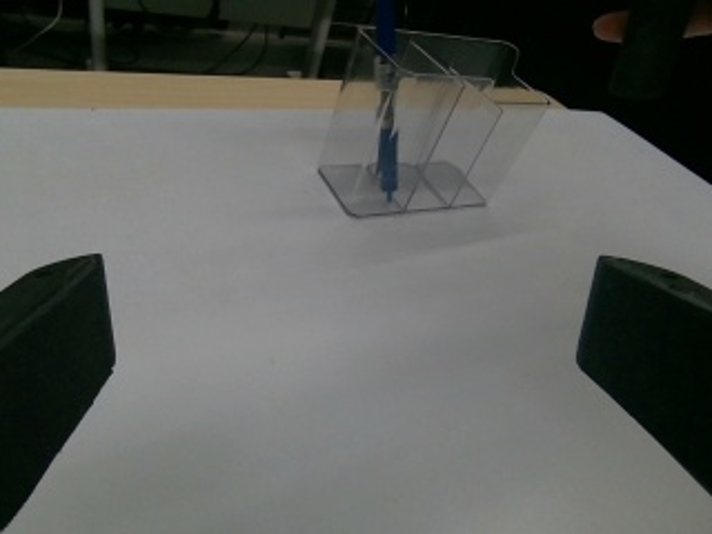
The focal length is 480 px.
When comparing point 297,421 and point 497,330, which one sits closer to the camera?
point 297,421

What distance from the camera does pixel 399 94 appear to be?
272 millimetres

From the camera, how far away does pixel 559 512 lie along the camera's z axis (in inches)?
8.53

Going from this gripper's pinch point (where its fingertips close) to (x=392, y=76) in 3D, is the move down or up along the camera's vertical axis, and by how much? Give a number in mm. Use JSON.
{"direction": "up", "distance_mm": 112}

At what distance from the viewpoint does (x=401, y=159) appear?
30.4cm

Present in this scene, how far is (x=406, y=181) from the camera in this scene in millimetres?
322

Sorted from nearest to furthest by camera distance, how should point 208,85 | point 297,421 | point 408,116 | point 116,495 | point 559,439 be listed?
point 116,495 < point 297,421 < point 559,439 < point 408,116 < point 208,85

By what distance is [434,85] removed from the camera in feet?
0.903

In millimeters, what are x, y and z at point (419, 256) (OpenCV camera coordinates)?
(40, -7, 315)

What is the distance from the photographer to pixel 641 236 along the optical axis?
42.6 cm

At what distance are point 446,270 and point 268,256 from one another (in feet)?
0.376

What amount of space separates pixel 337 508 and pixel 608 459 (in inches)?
5.65

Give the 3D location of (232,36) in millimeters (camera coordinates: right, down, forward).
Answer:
(-520, -969, 1976)

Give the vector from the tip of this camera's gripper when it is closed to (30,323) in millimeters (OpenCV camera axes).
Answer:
(-47, 2, -48)

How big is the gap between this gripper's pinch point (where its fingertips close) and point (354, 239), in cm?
19.6

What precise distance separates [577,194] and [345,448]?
34.5 centimetres

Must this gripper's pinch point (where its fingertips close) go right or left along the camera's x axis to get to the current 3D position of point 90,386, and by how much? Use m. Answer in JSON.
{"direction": "left", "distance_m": 0.046}

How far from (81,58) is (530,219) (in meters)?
1.723

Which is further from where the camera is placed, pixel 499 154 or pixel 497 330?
pixel 499 154

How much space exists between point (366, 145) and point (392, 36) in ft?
0.217

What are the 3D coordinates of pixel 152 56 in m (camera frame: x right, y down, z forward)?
(-0.747, -0.774, 1.699)

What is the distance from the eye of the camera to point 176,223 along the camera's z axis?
10.60 inches

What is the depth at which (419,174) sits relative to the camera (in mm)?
323

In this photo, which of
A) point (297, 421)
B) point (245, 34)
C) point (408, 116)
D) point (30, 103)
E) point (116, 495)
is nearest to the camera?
point (116, 495)

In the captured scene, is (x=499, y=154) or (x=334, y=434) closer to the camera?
(x=334, y=434)

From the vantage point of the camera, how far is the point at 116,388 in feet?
0.625

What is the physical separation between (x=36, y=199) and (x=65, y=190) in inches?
0.64
